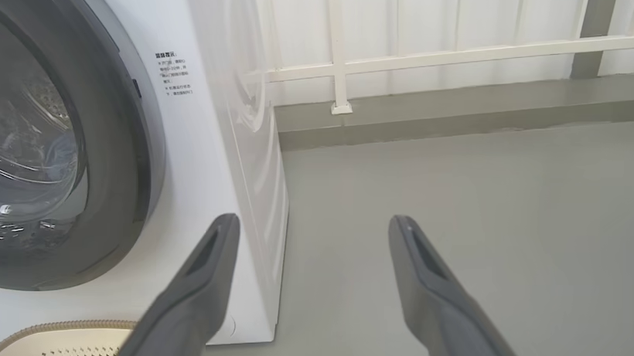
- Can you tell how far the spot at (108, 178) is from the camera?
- Estimated at 404 millimeters.
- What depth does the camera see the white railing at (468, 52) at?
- 1152 millimeters, roughly.
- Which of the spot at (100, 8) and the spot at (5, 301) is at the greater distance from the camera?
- The spot at (5, 301) is more distant.
